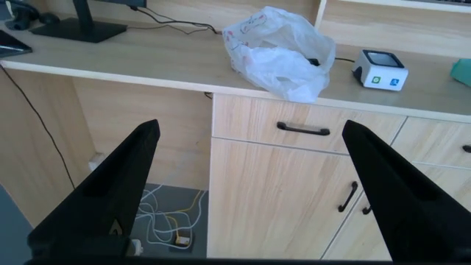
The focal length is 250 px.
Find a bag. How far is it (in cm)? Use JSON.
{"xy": [280, 51], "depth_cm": 47.5}
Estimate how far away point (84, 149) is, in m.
1.224
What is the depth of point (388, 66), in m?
0.573
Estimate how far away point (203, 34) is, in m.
0.839
